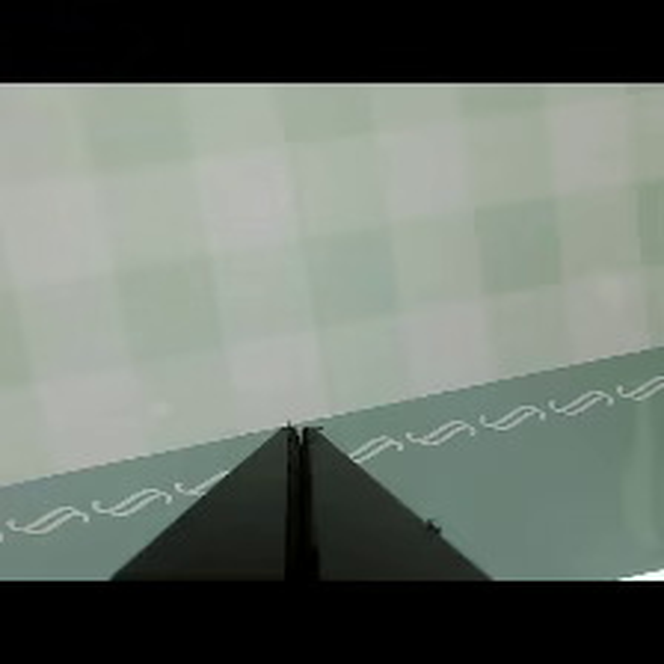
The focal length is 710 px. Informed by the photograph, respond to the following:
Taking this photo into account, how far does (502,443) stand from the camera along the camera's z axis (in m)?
0.328

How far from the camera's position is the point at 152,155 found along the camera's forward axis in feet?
0.917

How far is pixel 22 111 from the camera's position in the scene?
0.880 feet

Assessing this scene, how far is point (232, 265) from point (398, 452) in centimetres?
11.1

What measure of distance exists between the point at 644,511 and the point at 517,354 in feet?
0.347

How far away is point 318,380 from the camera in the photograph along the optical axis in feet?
1.009

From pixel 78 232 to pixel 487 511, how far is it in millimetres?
218

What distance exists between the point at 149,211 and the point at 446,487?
7.00 inches

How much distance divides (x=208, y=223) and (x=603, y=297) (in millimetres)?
181

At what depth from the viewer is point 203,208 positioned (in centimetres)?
28.7

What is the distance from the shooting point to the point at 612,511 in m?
0.343

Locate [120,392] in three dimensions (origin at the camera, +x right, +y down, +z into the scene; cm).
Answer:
(-7.8, 2.0, 29.3)

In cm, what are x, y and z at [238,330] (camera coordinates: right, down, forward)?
(-3.0, -0.5, 29.8)

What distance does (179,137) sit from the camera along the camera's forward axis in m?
0.280

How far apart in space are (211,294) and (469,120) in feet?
0.430

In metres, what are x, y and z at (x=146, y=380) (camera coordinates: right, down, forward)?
(-0.067, 0.015, 0.294)

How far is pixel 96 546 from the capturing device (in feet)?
0.985

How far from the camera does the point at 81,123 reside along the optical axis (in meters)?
0.273
